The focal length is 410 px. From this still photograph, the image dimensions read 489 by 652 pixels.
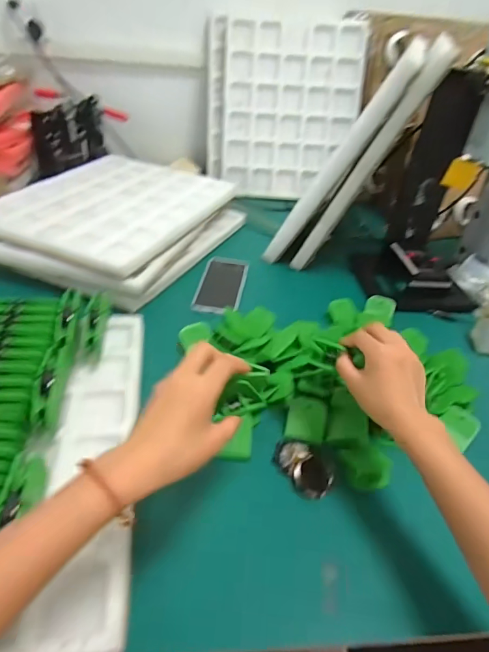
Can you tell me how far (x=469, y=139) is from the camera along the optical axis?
0.713 meters

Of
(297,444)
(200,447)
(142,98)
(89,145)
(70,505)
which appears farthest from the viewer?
(142,98)

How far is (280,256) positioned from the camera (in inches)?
33.45

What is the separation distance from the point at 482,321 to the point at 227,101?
812 mm

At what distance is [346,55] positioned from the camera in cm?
102.1

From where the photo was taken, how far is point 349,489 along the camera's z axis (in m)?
0.478

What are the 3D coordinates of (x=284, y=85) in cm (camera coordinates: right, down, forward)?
(10.3, -61.7, 105.1)

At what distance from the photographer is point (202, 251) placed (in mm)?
856

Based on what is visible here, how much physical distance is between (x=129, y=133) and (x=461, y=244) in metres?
1.051

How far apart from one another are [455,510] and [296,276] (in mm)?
567

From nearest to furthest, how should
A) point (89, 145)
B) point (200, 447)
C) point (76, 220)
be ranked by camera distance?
point (200, 447)
point (76, 220)
point (89, 145)

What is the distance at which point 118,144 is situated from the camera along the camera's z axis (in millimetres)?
1078

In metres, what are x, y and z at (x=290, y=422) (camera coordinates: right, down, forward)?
(0.059, 0.125, 0.530)

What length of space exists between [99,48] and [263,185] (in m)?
0.688

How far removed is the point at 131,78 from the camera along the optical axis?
1.251 meters

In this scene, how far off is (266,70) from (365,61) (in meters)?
0.246

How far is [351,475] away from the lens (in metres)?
0.489

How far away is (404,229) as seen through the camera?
81.7cm

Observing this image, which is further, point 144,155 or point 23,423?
point 144,155

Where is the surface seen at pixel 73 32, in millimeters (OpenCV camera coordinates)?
(-496, -853, 1190)

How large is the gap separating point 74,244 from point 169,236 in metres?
0.171

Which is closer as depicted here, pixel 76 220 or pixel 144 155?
pixel 76 220

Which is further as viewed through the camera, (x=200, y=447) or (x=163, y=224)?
(x=163, y=224)
